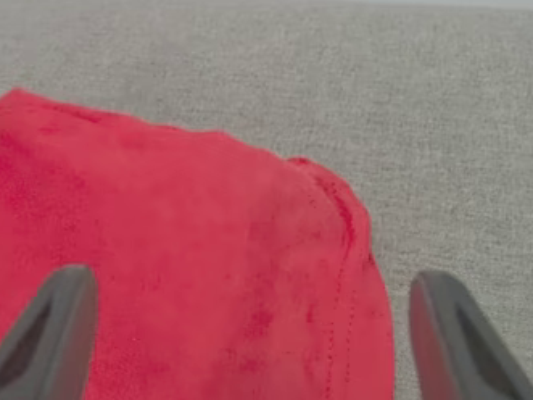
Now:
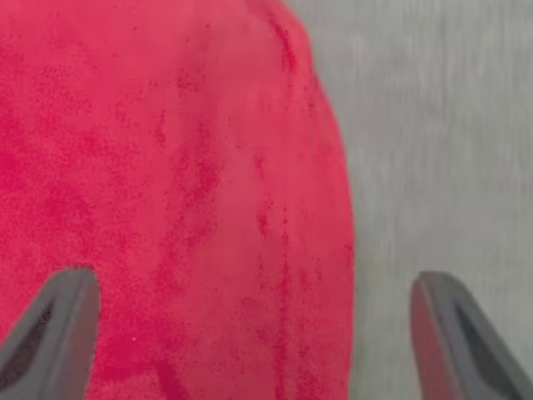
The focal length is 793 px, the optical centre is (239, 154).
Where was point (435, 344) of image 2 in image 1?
on the gripper
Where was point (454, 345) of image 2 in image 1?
on the gripper
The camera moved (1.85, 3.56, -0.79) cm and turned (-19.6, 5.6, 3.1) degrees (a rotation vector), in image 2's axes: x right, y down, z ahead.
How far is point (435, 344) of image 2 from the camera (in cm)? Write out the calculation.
Same point in image 1: it moves with the camera, so can't triangulate
Depth by eye ≈ 9.2 cm
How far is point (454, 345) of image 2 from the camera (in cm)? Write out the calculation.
Same point in image 1: it moves with the camera, so can't triangulate
Depth by eye ≈ 9.0 cm
